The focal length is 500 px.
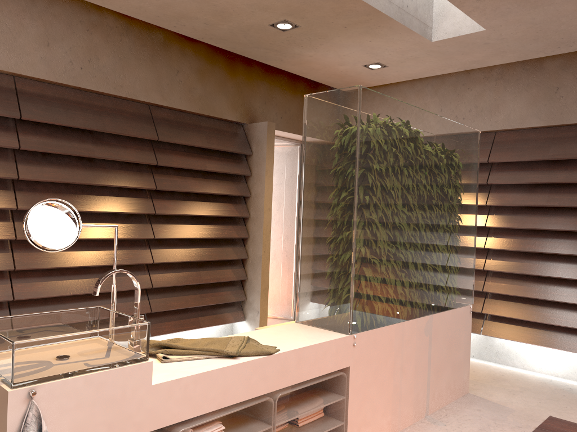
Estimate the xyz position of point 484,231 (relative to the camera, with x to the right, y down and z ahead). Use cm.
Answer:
(175, 14, 446)

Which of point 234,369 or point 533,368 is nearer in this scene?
point 234,369

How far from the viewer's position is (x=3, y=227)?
3.09 meters

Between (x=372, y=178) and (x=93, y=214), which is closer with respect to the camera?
(x=372, y=178)

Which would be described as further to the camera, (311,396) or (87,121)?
(87,121)

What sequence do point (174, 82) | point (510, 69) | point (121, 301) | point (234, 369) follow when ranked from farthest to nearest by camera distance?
point (510, 69), point (174, 82), point (121, 301), point (234, 369)

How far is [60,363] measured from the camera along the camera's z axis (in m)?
1.39

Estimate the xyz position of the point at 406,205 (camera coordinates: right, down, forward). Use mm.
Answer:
(648, -57, 2742)

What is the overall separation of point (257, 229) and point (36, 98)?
204 centimetres

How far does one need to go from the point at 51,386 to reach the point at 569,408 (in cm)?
318

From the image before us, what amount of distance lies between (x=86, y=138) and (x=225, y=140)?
1.24 meters

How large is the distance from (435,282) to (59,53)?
9.39 feet

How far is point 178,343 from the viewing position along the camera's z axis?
6.52ft

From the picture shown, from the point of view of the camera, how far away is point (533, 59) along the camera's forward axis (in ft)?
13.8

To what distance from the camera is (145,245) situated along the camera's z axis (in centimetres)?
385

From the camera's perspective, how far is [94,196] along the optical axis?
3.53 m

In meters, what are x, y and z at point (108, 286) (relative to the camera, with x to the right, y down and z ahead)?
(-1.29, 0.50, 3.58)

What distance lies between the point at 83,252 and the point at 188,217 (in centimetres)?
94

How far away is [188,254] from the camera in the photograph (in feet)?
13.4

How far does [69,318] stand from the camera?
1.74 metres

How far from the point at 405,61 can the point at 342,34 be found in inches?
31.5

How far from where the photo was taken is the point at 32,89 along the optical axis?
3.27 metres

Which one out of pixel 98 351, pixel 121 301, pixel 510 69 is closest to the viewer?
pixel 98 351
